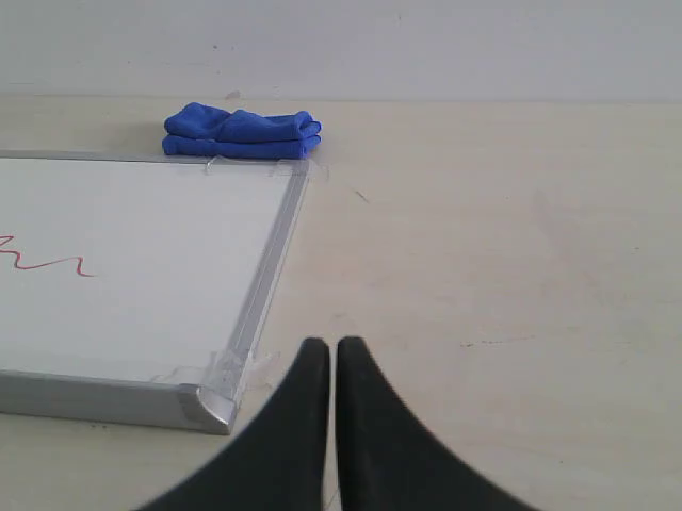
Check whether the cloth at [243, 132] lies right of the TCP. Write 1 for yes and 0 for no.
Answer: 0
